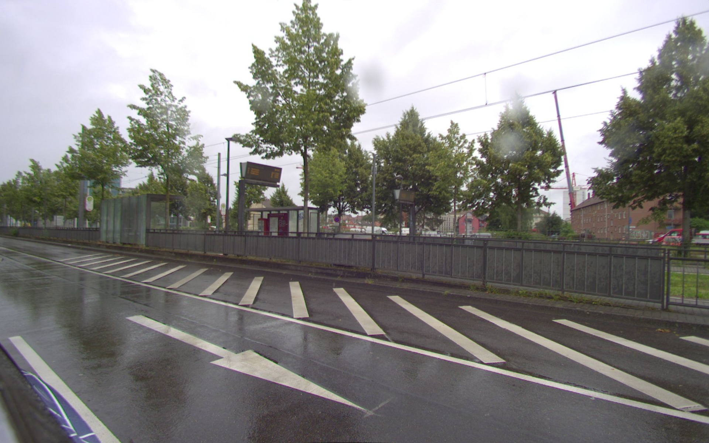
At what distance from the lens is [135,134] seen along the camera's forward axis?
17273 mm

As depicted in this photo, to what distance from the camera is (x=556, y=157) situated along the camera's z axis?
28984 millimetres

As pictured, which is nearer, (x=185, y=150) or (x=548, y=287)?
(x=548, y=287)

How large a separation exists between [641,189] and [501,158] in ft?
29.8

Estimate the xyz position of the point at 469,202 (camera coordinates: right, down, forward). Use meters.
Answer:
(10.37, -1.46, 31.59)

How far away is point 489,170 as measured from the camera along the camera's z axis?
30.3 m

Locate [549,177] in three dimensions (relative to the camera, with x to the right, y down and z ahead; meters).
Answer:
(15.27, -3.19, 28.03)

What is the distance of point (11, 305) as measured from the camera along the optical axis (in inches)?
283

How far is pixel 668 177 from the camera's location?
23746 mm

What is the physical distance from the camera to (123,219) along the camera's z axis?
21.0 m

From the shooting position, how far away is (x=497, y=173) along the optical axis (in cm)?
3069

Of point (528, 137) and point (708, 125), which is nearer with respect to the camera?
point (708, 125)

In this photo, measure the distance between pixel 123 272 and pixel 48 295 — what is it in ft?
13.1

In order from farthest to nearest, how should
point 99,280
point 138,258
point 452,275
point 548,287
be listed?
point 138,258 > point 99,280 > point 452,275 > point 548,287

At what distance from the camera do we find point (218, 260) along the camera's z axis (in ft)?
45.3

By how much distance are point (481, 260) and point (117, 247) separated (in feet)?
68.8

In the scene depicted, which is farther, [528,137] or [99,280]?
[528,137]

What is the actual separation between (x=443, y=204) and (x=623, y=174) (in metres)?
15.0

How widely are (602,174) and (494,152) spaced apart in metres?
7.36

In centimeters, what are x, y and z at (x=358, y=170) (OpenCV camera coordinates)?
(108, -534, 4042)

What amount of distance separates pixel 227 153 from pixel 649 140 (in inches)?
1084

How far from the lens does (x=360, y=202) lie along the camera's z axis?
39.1m

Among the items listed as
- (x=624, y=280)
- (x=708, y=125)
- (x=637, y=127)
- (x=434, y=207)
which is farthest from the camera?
(x=434, y=207)
